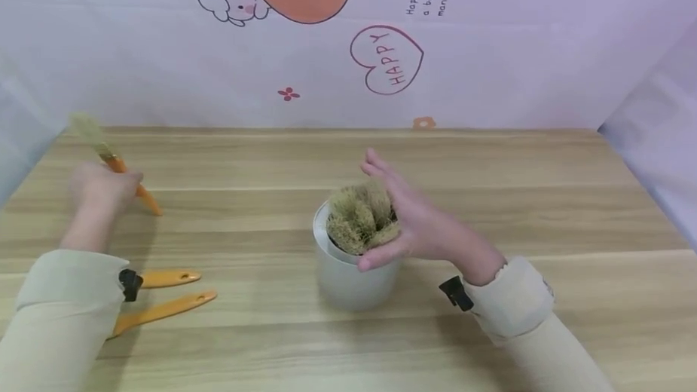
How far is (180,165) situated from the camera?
1.946 feet

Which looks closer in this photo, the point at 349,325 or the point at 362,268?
the point at 362,268

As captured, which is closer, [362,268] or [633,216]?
[362,268]

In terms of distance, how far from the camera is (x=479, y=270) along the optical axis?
31.4 cm

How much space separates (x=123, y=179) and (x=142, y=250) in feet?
0.416

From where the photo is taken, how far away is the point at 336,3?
0.444m

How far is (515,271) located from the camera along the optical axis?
318 mm

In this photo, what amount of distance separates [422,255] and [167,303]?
1.036ft

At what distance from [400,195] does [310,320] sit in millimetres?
213

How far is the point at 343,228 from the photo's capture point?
1.051 ft

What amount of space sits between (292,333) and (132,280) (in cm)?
18.1

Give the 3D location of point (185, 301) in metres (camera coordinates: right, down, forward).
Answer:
(-0.193, 0.138, 0.451)

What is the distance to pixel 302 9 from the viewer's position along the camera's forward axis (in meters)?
0.452

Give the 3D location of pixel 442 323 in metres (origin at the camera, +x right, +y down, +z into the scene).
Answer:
(0.113, 0.169, 0.436)

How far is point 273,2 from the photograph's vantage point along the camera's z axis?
0.444 meters

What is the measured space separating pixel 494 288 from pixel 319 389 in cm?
21.9

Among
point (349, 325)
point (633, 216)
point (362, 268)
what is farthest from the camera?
point (633, 216)

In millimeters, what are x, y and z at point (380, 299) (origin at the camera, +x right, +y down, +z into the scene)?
(40, 141, 451)

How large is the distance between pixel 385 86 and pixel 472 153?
0.200 metres

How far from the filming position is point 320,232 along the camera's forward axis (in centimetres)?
36.0

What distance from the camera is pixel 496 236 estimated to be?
0.529m

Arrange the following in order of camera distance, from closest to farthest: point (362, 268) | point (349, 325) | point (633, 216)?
1. point (362, 268)
2. point (349, 325)
3. point (633, 216)
